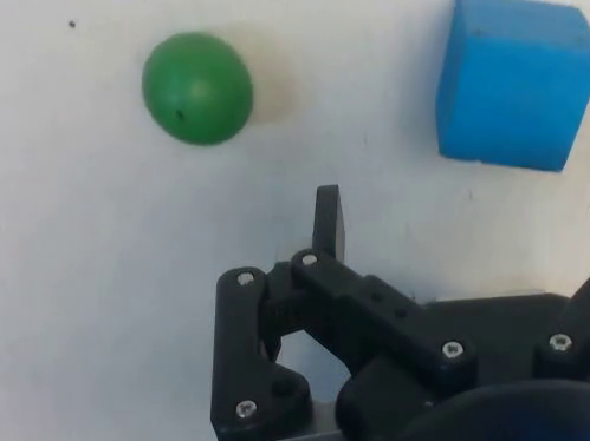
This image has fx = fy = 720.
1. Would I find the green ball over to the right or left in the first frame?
left
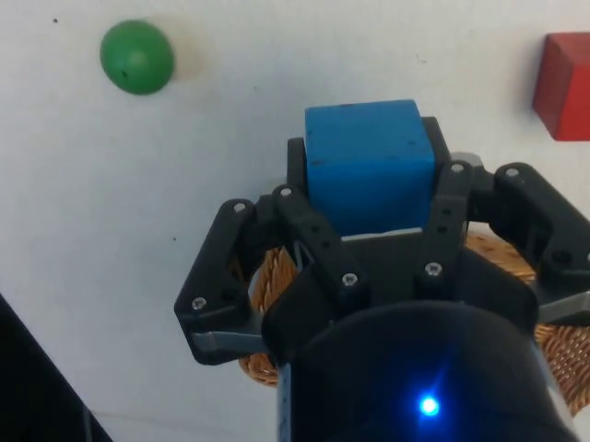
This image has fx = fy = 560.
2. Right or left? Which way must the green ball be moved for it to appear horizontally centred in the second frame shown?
right
